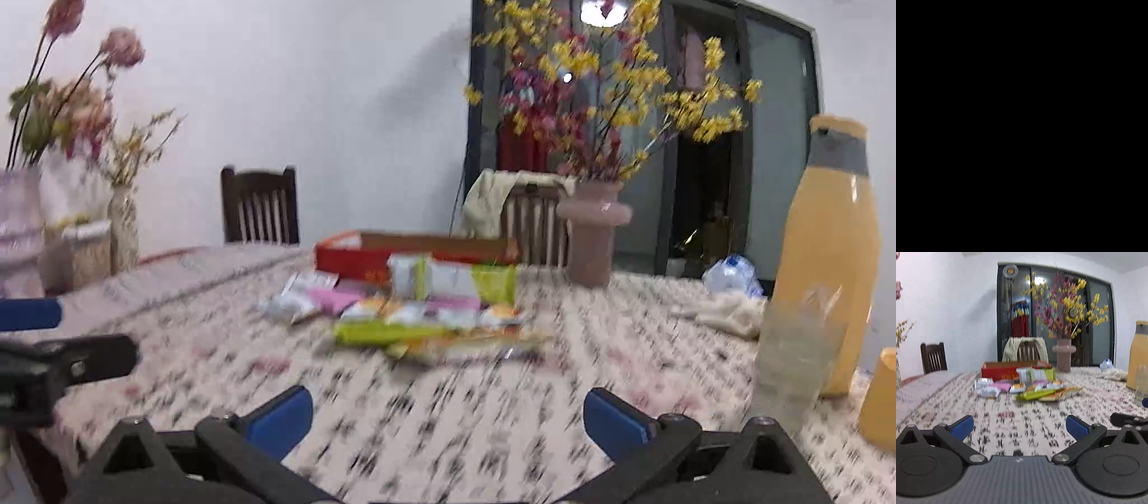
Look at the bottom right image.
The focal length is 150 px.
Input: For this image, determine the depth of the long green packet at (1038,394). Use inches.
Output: 17.0 inches
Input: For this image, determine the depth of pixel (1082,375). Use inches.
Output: 30.1 inches
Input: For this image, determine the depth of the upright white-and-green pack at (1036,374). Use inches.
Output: 22.2 inches
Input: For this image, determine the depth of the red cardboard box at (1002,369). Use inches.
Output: 24.6 inches
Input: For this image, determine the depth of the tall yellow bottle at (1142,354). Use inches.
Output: 17.3 inches
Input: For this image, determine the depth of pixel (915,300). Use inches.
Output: 28.9 inches
